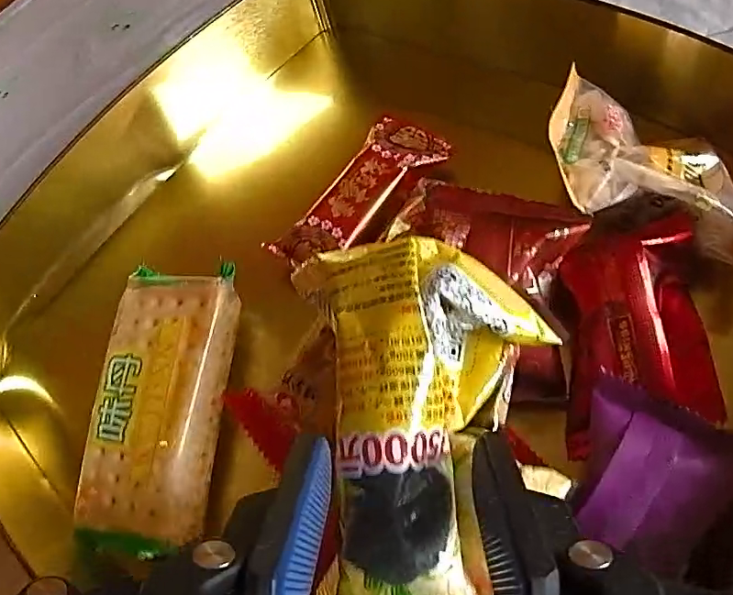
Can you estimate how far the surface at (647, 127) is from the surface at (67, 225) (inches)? 10.3
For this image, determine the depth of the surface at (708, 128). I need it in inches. 7.8
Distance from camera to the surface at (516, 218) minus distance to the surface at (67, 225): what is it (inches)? -2.6
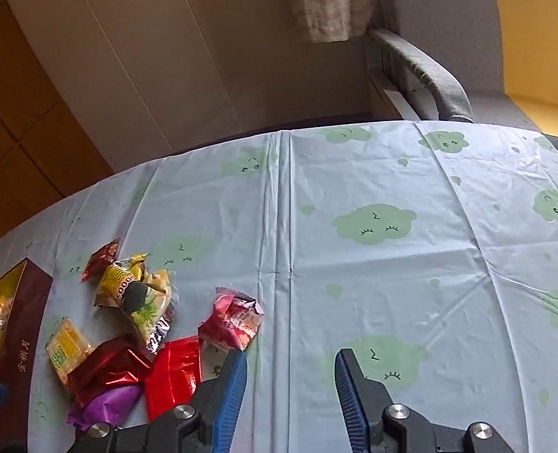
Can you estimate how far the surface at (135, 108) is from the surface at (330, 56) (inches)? 36.0
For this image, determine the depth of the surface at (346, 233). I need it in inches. 9.5
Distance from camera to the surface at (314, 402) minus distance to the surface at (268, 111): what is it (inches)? -43.0
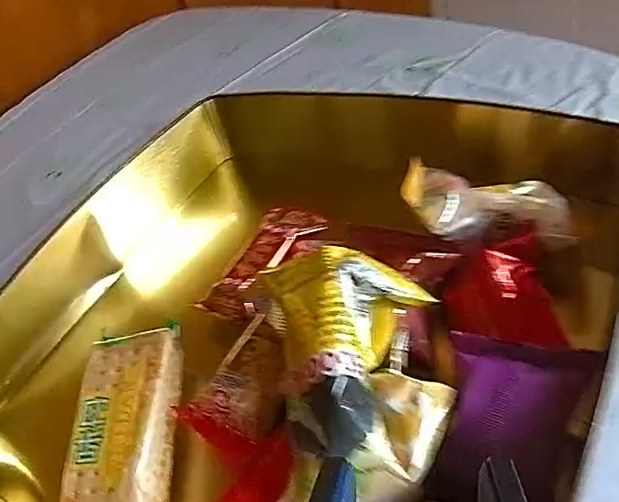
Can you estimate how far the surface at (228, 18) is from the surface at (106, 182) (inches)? 17.6
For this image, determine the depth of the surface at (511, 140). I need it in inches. 11.2
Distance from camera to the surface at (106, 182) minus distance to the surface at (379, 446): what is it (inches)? 6.1
